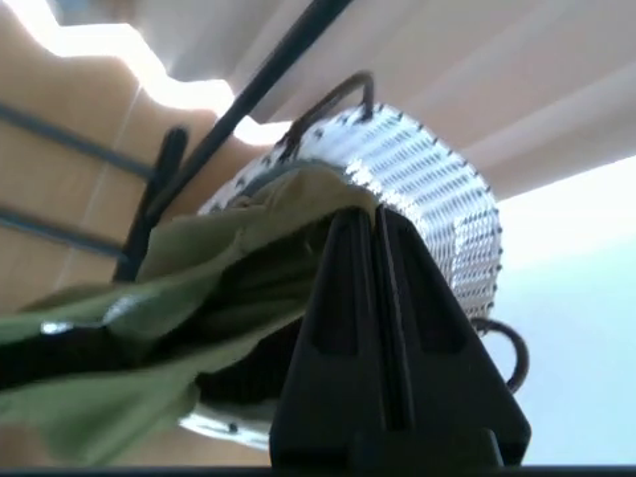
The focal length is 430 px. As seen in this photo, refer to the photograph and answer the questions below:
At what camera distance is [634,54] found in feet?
1.962

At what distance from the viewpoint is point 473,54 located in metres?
0.677

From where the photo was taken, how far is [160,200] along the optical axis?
0.708 m

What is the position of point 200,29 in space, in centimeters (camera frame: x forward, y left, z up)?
(72.6, 19.3, 34.6)

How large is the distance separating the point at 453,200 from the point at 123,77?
23.29 inches

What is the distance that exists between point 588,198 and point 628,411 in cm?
38.3

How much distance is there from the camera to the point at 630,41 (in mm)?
589

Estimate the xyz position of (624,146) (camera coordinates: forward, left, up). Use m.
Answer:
(0.729, -0.542, 0.163)

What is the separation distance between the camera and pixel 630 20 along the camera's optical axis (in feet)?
1.862

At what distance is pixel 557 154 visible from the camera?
80.1 centimetres

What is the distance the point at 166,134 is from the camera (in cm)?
79.6

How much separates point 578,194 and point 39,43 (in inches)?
38.77

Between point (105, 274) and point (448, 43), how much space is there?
65.9 centimetres

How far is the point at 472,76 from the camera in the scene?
2.340 ft

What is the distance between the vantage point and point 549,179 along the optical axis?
2.825 feet

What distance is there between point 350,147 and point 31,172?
0.484 meters

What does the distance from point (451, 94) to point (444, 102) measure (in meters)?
0.020

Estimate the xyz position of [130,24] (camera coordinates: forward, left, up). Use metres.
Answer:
(0.729, 0.309, 0.355)
